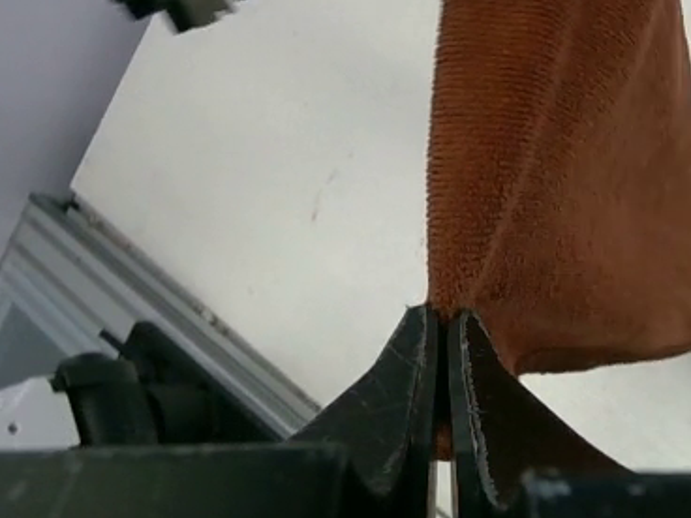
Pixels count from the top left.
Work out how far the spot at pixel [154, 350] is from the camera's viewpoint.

Approximately 63.7 centimetres.

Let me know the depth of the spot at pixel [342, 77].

Approximately 57.8 centimetres.

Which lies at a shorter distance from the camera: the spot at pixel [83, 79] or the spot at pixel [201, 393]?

The spot at pixel [201, 393].

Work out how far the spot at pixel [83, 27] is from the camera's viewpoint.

Approximately 69.7 centimetres.

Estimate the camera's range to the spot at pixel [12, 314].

Approximately 75.7 centimetres.

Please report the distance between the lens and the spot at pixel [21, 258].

Approximately 75.5 centimetres.

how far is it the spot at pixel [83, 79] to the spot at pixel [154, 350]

Approximately 27.4 centimetres.

